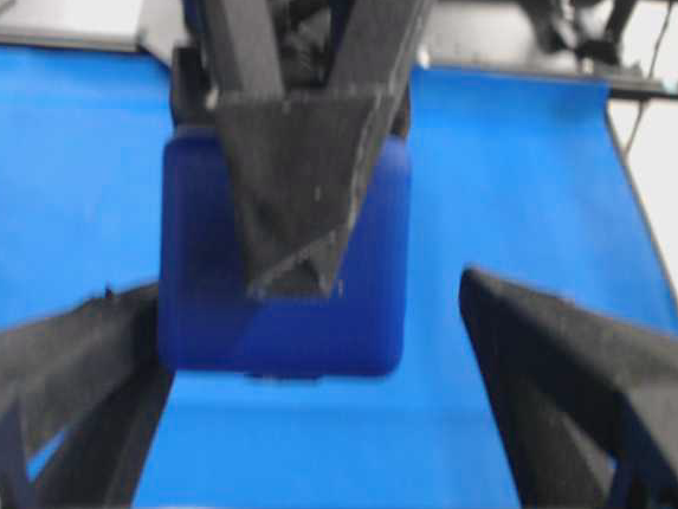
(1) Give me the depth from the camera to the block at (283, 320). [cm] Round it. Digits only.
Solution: 11
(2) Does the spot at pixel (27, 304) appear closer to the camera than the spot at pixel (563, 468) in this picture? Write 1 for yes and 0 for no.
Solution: 0
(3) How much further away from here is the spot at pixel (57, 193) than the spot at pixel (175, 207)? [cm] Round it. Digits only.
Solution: 43
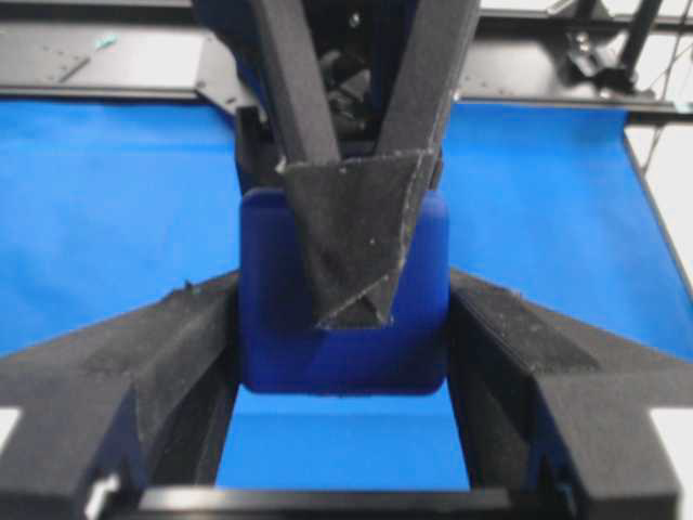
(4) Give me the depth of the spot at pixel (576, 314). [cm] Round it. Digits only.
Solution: 52
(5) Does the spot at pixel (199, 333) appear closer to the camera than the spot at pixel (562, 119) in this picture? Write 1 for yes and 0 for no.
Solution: 1
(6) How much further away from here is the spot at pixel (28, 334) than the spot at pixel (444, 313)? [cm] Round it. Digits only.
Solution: 35
